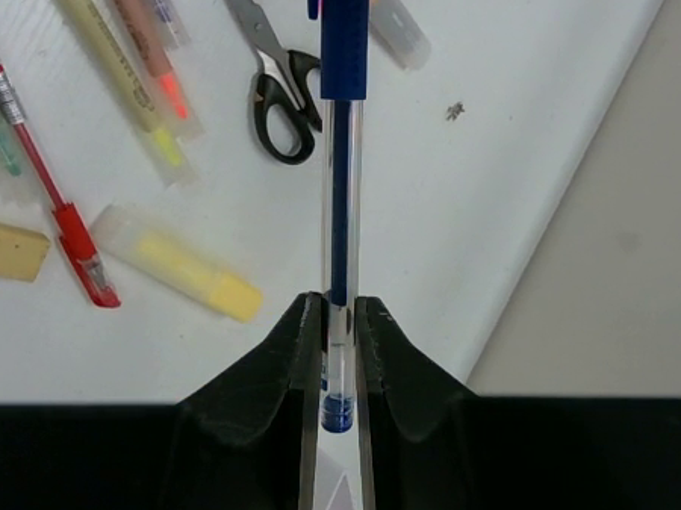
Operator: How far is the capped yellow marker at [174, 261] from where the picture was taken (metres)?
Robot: about 0.326m
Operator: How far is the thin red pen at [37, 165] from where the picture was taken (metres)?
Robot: about 0.264m
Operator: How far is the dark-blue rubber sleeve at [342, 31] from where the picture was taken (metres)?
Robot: about 0.117m
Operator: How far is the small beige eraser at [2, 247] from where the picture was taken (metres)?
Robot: about 0.260m
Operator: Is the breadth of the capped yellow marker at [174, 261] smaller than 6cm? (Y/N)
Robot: Y
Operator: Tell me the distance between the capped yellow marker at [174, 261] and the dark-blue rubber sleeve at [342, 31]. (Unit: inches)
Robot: about 9.3in
